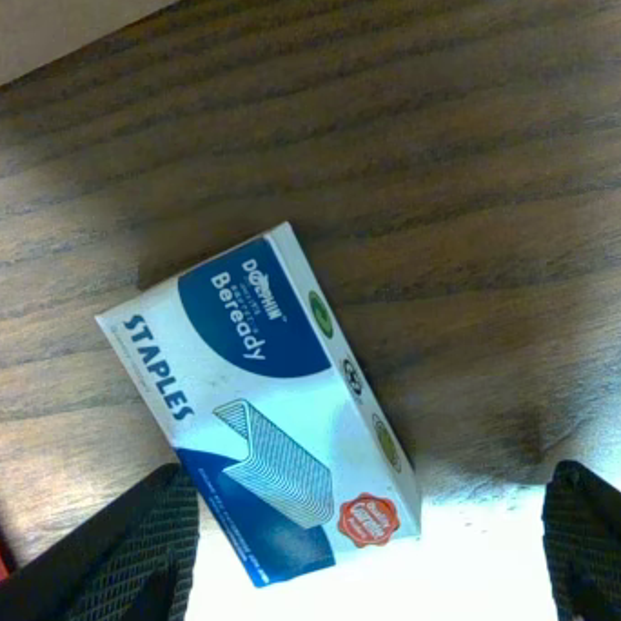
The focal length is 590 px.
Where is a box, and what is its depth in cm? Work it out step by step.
Position in the image: (229, 344)
Edges: (191, 269), (338, 561)
Span in pixels = √((338 - 191)² + (561 - 269)²) = 327 px
True span ≈ 5.0 cm
Distance = focal length · true span / span in pixels = 590 · 5.0 / 327 = 9.0 cm
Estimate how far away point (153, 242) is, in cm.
9.8
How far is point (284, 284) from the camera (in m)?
0.08
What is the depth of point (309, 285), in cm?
8.9
